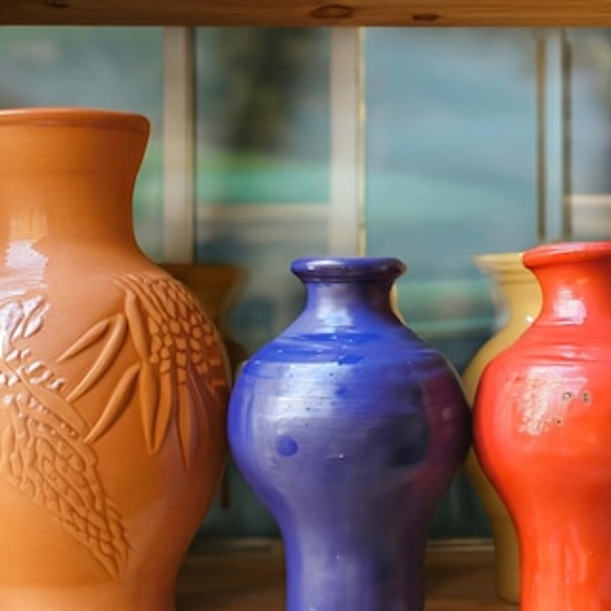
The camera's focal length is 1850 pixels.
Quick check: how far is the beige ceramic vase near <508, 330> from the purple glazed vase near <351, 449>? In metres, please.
0.198 m
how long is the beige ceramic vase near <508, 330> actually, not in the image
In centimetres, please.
21.5 cm
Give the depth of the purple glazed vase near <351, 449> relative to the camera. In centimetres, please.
100.3 cm
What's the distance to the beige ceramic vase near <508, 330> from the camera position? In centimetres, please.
116.9 cm
